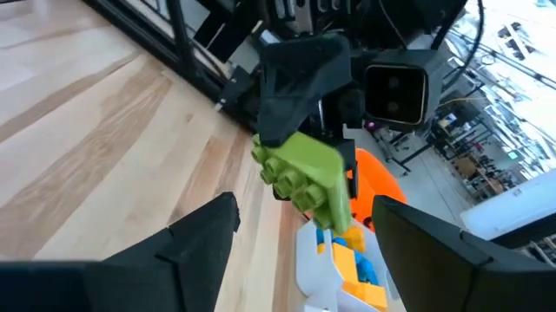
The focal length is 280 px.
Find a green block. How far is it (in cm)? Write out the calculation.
Location: (301, 165)
Edges: (289, 197), (328, 147)
Apparent span = √((328 - 289)² + (197 - 147)²) = 63 px
Physical span ≈ 2.9 cm
Distance from the camera = focal length · physical span / apparent span = 280 · 2.9 / 63 = 12.9 cm
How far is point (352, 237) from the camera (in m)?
0.495
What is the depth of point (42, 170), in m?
0.281
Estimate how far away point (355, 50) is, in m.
0.234
